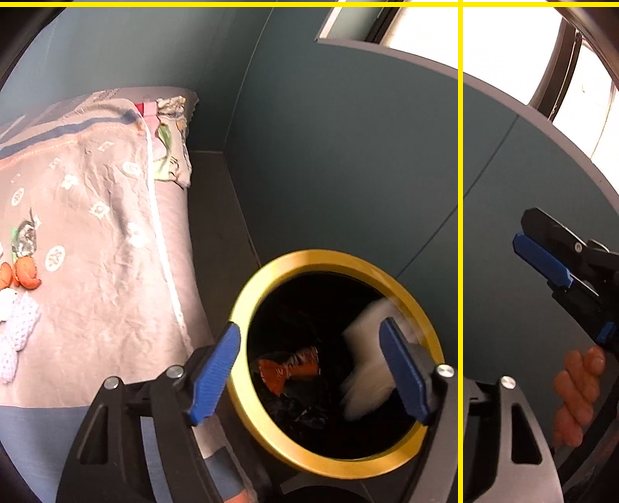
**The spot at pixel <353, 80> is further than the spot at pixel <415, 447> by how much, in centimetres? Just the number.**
26.3

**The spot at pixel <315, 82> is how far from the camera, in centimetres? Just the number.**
56.3

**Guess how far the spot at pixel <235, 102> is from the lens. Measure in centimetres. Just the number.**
124.3

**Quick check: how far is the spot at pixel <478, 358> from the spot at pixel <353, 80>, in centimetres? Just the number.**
63.1

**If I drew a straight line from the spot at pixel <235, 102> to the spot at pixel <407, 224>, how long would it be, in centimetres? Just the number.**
145.6

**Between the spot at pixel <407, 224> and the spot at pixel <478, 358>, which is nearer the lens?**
spot at pixel <478, 358>

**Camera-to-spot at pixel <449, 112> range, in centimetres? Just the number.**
28.0

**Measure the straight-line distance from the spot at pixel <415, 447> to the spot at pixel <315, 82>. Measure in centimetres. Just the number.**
83.9

